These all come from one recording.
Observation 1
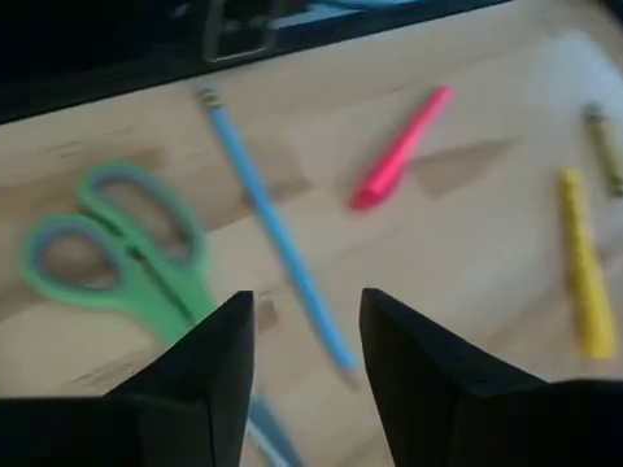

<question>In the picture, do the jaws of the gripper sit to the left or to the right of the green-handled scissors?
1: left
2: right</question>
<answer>2</answer>
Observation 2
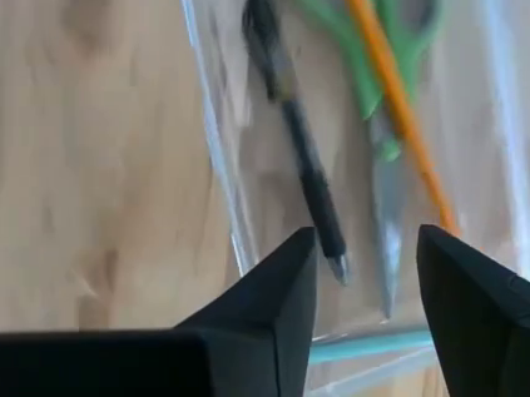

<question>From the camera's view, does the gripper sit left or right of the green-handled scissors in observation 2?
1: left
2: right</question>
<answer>1</answer>
